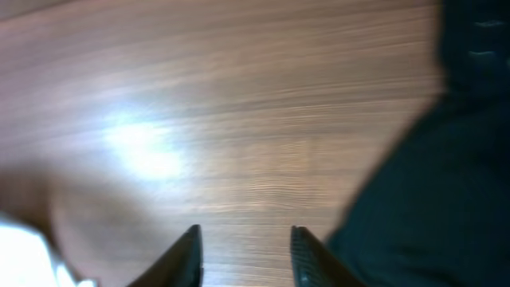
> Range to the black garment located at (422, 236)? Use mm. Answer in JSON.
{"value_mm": 336}
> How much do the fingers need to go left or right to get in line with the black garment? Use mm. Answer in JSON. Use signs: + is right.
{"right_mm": 222}
